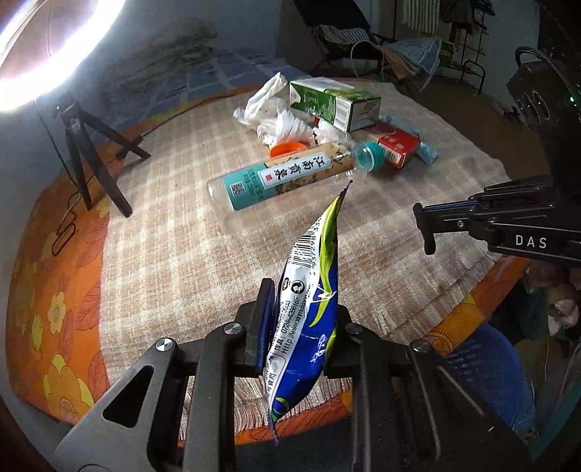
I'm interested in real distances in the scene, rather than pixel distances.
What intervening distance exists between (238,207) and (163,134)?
0.31 meters

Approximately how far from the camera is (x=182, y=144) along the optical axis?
321mm

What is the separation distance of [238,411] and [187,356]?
4.25 inches

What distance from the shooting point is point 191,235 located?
214mm

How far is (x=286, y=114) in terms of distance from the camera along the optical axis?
258 millimetres

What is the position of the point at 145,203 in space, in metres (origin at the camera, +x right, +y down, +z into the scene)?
(-0.192, -0.034, 0.247)

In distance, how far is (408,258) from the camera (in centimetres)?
19.0

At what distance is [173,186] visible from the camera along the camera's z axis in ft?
0.85

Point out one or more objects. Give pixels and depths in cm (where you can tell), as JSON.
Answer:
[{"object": "blue bin", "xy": [489, 378]}, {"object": "checked cloth", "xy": [174, 232], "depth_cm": 21.8}, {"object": "orange flowered tablecloth", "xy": [54, 290]}]

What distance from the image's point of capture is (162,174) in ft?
0.92

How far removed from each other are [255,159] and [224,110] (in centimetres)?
19.5

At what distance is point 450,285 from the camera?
0.565ft

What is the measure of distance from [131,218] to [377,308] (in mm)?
296

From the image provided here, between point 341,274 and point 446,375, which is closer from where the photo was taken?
point 446,375

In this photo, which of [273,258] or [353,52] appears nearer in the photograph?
[273,258]

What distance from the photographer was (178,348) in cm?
6.8

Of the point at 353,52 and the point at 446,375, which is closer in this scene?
the point at 446,375

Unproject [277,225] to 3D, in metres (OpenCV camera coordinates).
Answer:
(-0.013, -0.004, 0.216)
